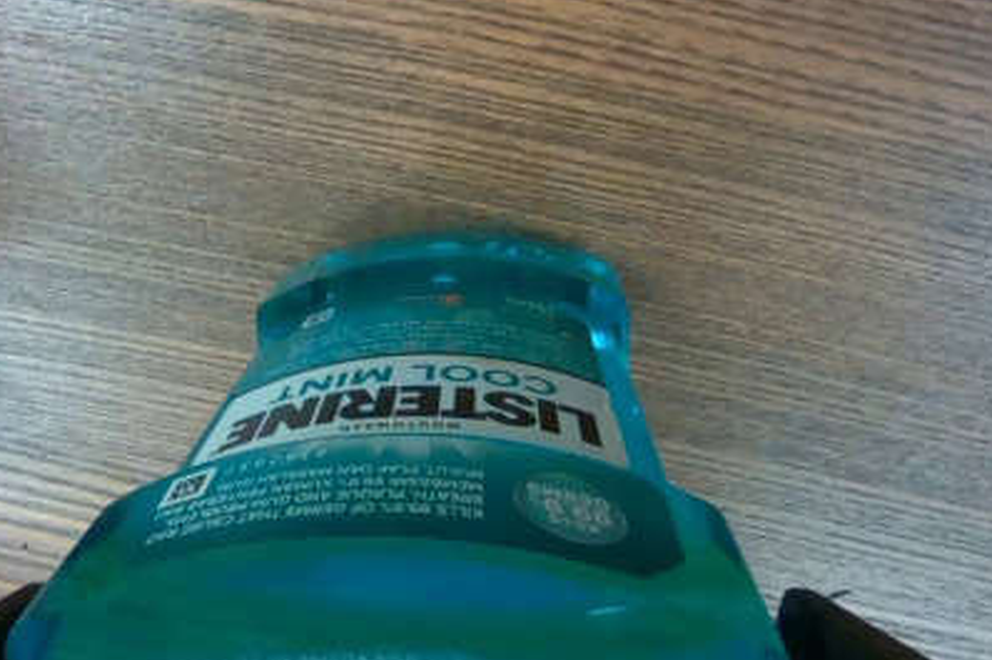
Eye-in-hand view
The separation between the fingertips and the teal bottle measures 3.4 cm.
